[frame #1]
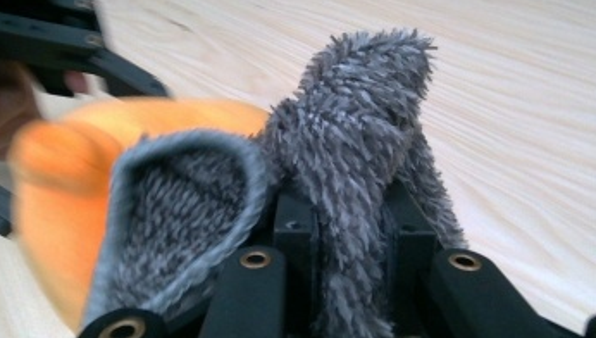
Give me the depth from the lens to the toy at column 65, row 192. ~0.119 m
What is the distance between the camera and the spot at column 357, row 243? ~0.076 m
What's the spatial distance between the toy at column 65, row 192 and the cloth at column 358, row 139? ~0.095 m
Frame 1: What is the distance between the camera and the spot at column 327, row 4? ~0.411 m
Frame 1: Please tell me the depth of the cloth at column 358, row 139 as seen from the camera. ~0.083 m
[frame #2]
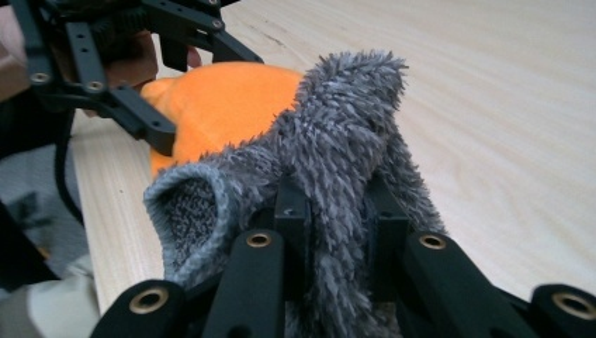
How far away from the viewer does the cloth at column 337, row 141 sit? ~0.078 m
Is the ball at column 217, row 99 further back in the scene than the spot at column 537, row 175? no
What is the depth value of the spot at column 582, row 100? ~0.251 m
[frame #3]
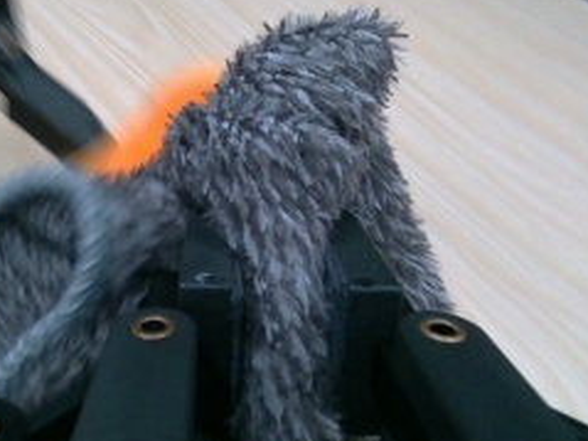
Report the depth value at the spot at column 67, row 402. ~0.065 m
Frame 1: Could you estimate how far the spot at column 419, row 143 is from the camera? ~0.097 m
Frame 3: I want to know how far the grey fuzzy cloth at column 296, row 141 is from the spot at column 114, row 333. ~0.038 m
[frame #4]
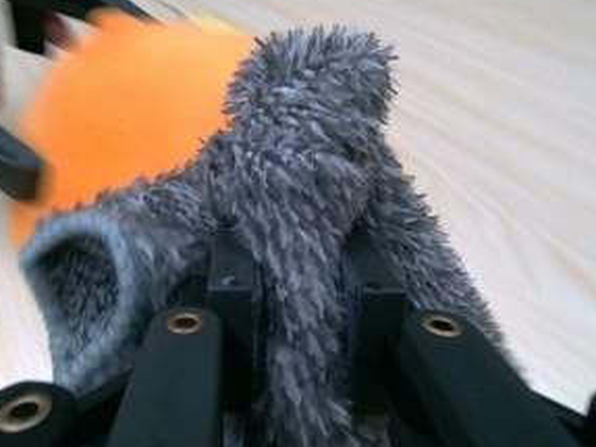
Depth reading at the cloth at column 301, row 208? ~0.081 m
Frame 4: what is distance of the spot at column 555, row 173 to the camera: ~0.243 m
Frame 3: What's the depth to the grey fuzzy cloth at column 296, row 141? ~0.080 m
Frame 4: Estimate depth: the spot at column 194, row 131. ~0.108 m
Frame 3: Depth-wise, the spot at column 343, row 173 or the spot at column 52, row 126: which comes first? the spot at column 343, row 173
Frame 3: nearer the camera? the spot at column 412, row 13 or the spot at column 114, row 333 the spot at column 114, row 333
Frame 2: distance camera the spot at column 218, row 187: ~0.084 m
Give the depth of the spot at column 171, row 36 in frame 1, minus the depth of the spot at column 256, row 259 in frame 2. 0.338 m
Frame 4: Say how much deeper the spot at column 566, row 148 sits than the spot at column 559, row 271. ~0.050 m
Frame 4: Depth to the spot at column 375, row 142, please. ~0.089 m
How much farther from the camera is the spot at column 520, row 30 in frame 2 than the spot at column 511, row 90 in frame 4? 0.048 m
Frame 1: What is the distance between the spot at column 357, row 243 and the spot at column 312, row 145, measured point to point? ~0.024 m
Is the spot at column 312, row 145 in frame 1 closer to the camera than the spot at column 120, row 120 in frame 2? yes
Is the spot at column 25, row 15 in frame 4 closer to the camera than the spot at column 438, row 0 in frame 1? yes
